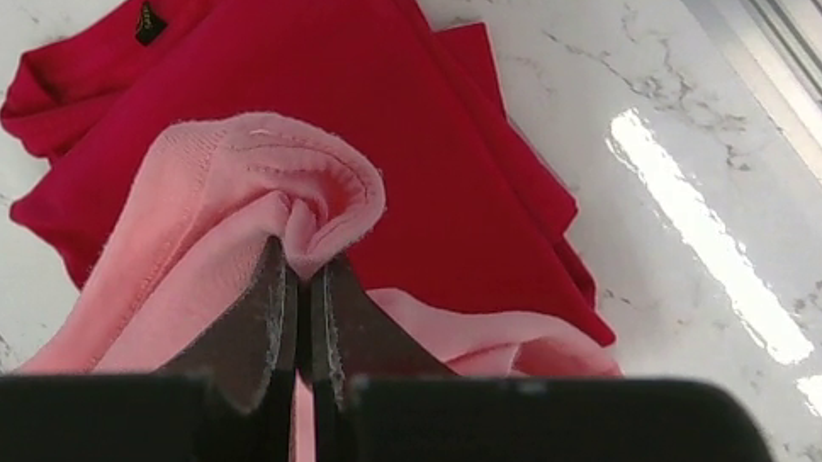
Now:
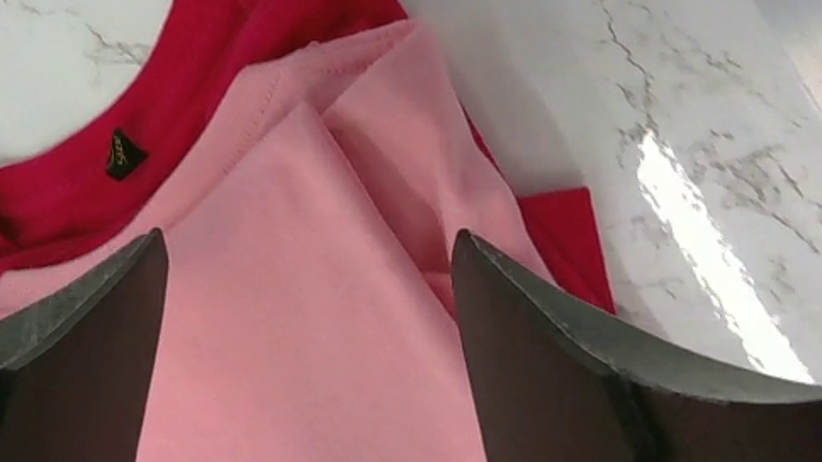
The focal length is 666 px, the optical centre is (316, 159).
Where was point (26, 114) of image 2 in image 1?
out of view
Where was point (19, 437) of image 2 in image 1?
on the gripper
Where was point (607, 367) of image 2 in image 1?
on the gripper
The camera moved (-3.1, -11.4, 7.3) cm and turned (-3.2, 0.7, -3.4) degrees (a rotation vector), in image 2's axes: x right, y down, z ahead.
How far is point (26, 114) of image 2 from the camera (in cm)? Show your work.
Same point in image 1: out of view, so can't triangulate
Depth ≈ 26.5 cm
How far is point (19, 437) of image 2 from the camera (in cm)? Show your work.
Same point in image 1: it moves with the camera, so can't triangulate
Depth ≈ 7.7 cm
